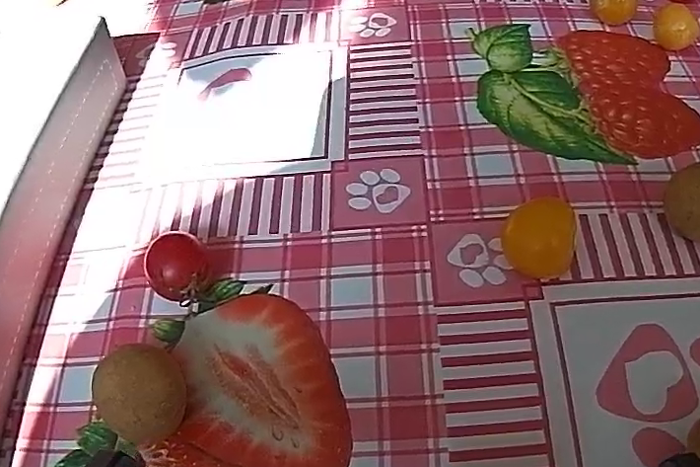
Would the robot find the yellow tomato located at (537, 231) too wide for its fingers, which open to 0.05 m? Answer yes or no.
no

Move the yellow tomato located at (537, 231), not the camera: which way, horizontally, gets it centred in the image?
left

